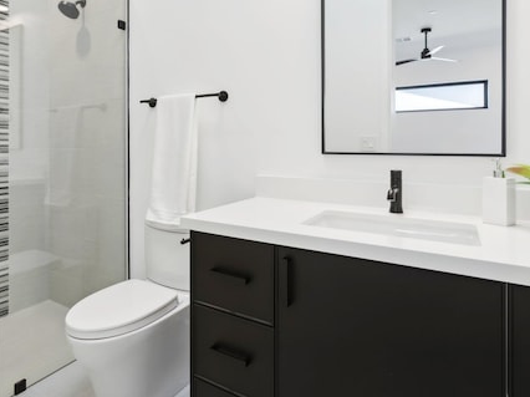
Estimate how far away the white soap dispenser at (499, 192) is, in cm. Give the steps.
Edge pixels: (499, 158), (499, 226)
Physical span ≈ 19.8 cm
Span in the image = 226 - 158 = 68 px
Focal length ≈ 370 px
Depth = focal length * physical span / span in the image = 370 * 19.8 / 68 = 107.7 cm
